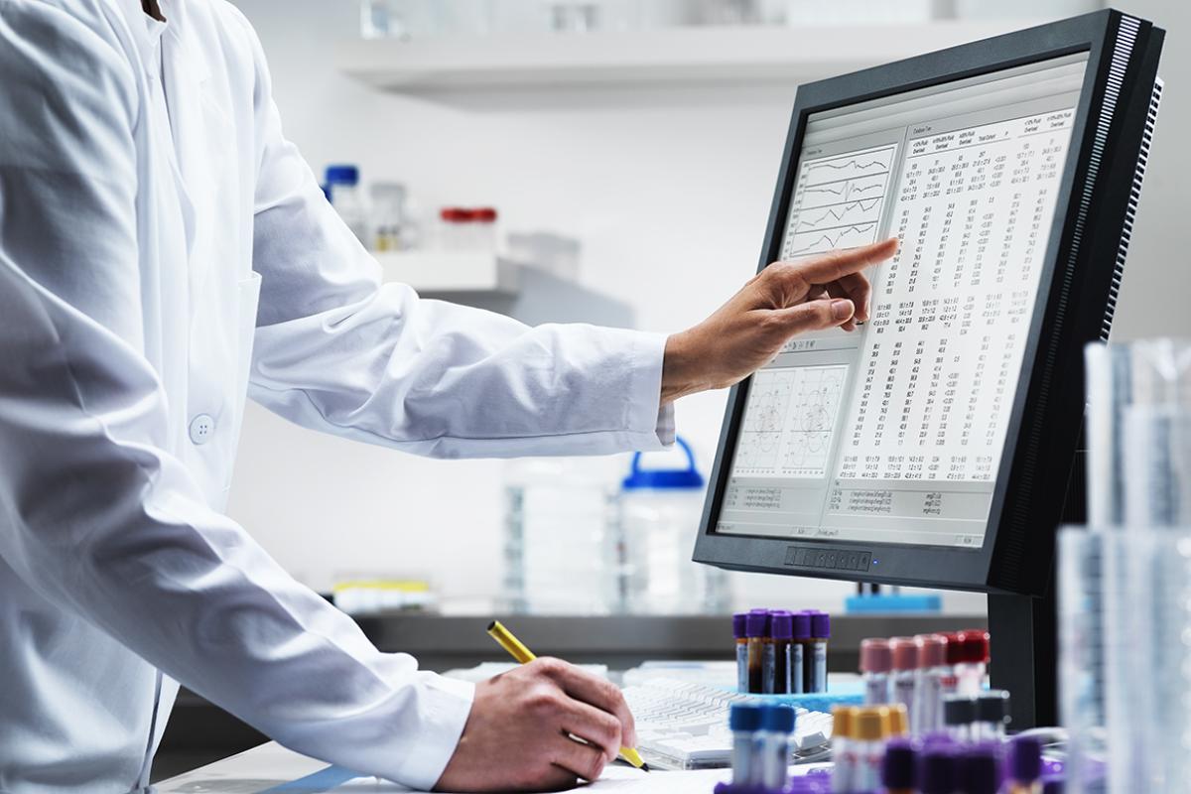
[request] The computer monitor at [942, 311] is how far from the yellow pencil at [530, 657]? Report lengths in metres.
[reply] about 0.36 metres
